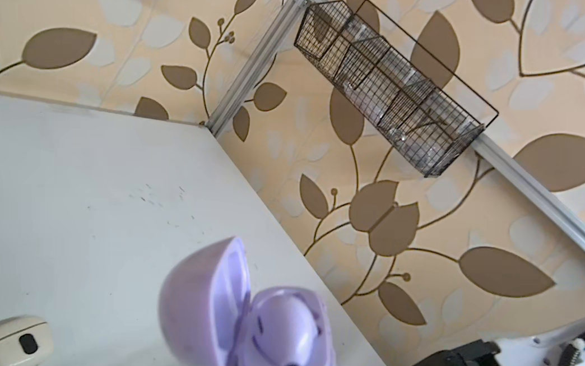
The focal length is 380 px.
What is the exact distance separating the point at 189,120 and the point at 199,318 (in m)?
0.930

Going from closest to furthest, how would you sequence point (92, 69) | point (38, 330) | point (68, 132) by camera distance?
point (38, 330) < point (68, 132) < point (92, 69)

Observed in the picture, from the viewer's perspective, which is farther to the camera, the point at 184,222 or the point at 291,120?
the point at 291,120

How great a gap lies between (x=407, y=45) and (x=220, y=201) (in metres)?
0.487

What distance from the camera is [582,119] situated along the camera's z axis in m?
0.640

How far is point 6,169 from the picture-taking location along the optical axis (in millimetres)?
481

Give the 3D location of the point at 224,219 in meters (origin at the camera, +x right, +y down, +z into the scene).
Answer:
(-0.132, 0.066, 0.729)

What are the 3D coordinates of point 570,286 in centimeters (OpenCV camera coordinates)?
(47.7, 16.5, 65.4)

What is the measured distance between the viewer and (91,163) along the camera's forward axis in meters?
0.590

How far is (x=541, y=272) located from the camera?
2.215ft

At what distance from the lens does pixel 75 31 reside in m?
0.610

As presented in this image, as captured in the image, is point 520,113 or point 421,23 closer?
point 520,113

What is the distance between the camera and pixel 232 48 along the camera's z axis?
87.6 centimetres

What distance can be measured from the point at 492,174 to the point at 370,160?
0.776ft

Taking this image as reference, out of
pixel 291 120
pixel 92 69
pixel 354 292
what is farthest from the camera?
pixel 291 120

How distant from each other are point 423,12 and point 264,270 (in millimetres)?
577

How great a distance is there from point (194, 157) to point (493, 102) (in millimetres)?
607

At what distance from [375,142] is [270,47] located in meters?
0.344

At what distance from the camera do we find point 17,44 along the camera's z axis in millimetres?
565

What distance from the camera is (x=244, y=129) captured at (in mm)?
995

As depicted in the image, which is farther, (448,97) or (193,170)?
(193,170)

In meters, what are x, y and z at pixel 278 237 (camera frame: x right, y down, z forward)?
(-0.032, 0.110, 0.812)

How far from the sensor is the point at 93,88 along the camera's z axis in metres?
0.705
